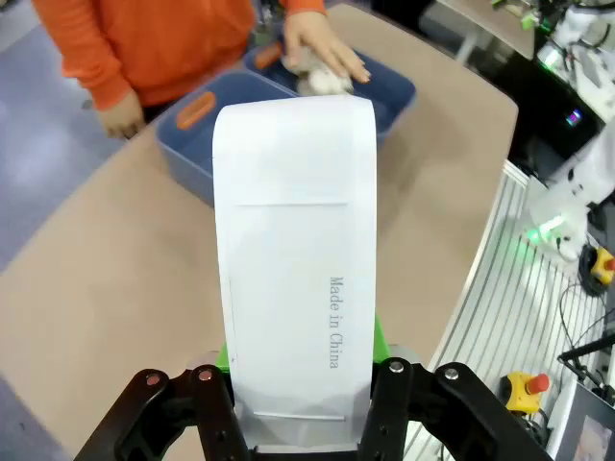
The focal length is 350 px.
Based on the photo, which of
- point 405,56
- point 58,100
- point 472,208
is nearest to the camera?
point 472,208

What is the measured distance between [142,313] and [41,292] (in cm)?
17.2

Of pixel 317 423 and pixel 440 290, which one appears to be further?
pixel 440 290

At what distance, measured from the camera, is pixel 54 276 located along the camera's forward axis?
0.417 m

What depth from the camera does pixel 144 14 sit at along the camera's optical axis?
0.457 meters

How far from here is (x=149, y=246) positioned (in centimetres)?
46.6

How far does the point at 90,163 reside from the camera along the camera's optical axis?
1.505m

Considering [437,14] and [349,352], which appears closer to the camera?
[349,352]

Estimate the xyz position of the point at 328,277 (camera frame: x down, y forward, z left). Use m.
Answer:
(0.012, 0.100, -0.006)

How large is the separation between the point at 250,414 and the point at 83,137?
1.969 m

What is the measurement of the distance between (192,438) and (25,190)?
171.9cm

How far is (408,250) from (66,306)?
0.525 metres

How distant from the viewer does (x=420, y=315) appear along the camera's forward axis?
493 mm

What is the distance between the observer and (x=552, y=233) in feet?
2.508

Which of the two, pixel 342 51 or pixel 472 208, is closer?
pixel 342 51

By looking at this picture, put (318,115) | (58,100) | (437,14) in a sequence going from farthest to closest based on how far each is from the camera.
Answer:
1. (437,14)
2. (58,100)
3. (318,115)

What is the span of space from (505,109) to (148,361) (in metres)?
0.970

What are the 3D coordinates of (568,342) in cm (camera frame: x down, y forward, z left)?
(27.3, 68.4, -66.8)

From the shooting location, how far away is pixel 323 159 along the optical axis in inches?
3.72

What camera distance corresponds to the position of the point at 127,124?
1.901ft

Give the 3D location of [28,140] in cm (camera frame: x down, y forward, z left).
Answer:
(-54.9, 149.7, 161.0)

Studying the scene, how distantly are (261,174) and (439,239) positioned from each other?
1.704 ft

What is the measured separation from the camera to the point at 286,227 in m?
0.098
